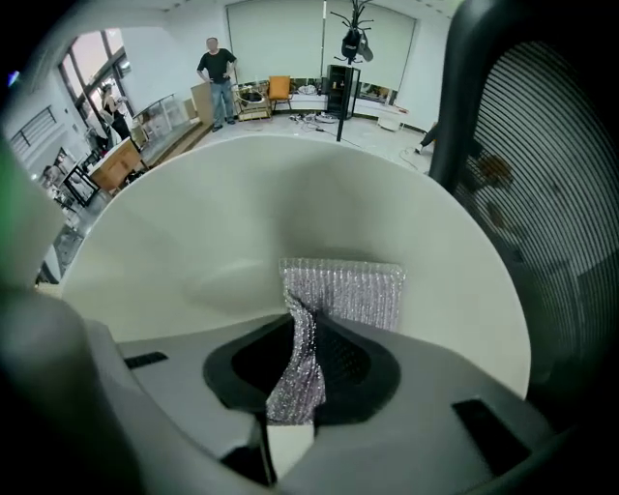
Operator: Am I right that the point at (x=280, y=117) is closer to the camera than the point at (x=373, y=140), or not? Return a boolean.
Robot: false
Operator: closer one? the point at (x=418, y=160) / the point at (x=239, y=125)
Robot: point at (x=418, y=160)
Operator: I wonder if the point at (x=359, y=143) is further away from the camera than the point at (x=328, y=116). Return a boolean.
Robot: false
Operator: i need the depth for the point at (x=411, y=166)
Give it in m.
Robot: 1.65
